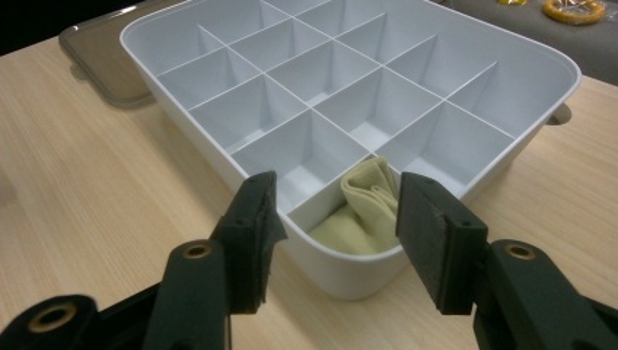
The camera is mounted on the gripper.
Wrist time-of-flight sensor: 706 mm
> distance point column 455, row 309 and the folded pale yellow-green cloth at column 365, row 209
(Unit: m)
roughly 0.118 meters
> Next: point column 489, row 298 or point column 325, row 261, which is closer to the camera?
point column 489, row 298
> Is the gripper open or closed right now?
It is open.
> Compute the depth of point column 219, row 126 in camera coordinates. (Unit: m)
roughly 0.264 meters
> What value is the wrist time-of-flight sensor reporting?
The wrist time-of-flight sensor is reporting 706 mm.
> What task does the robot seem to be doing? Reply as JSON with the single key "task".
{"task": "picking up or placing a folded cloth in a compartment of a divided storage box"}
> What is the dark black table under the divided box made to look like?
The table isn't black; it is a light tan with a wood-grain look.
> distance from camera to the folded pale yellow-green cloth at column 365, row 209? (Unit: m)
roughly 0.192 meters
